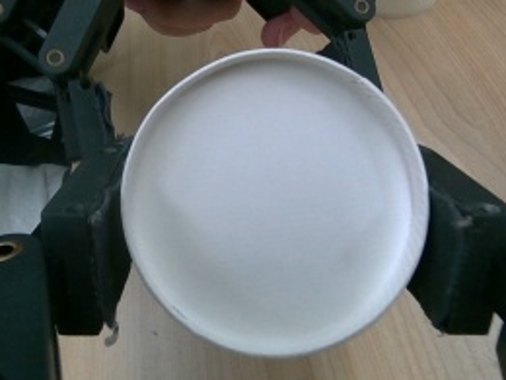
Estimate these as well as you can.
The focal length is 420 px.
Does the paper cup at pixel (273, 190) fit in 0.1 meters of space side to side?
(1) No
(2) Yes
(2)
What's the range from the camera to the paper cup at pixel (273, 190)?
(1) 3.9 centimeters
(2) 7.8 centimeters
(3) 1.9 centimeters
(2)
